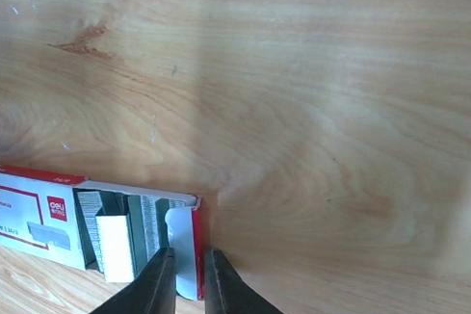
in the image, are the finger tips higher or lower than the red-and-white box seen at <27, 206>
Lower.
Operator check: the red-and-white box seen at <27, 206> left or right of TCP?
Left.
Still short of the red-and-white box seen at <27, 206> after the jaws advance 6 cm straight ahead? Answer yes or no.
No.
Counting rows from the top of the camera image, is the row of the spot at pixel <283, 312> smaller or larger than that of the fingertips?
Larger.
